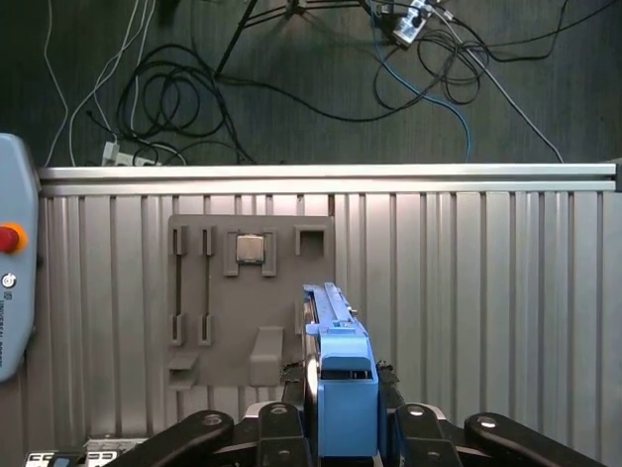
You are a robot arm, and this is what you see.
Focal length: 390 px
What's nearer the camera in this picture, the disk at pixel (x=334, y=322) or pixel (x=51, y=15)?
The disk at pixel (x=334, y=322).
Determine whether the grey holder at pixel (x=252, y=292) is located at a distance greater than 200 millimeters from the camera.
Yep.
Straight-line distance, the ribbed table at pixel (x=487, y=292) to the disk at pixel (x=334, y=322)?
407 millimeters.
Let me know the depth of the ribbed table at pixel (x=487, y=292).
509 millimeters.
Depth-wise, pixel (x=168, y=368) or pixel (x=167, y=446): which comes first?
Pixel (x=167, y=446).
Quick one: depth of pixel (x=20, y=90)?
1316 millimeters.
